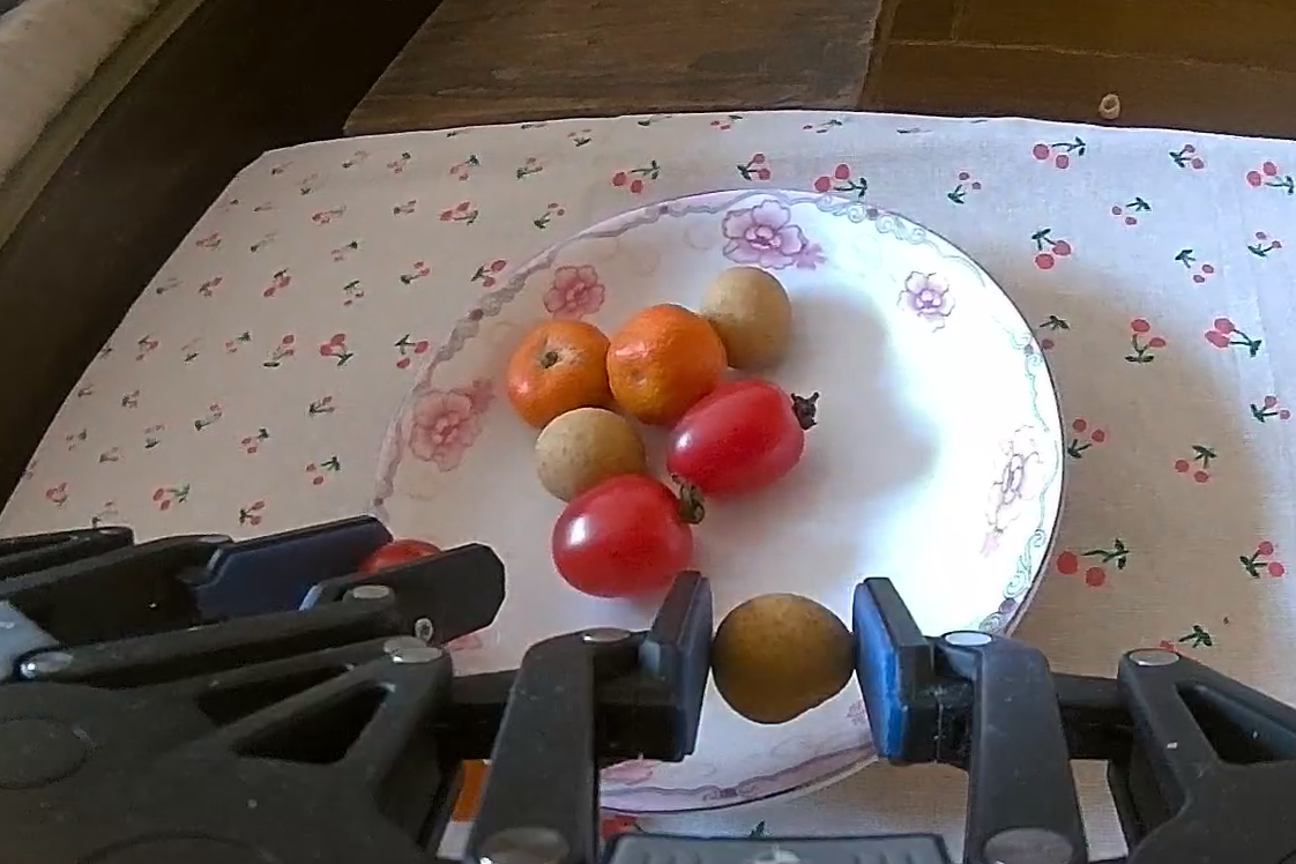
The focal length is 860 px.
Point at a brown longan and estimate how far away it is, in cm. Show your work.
Location: (781, 657)
Opposite edges: (782, 594), (782, 722)
Span in the image = 722 - 594 = 128 px
Actual span ≈ 1.9 cm
Distance from the camera = focal length × actual span / span in the image = 860 × 1.9 / 128 = 12.8 cm
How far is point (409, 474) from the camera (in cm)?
23.0
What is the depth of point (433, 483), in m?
0.234
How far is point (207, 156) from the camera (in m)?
0.413
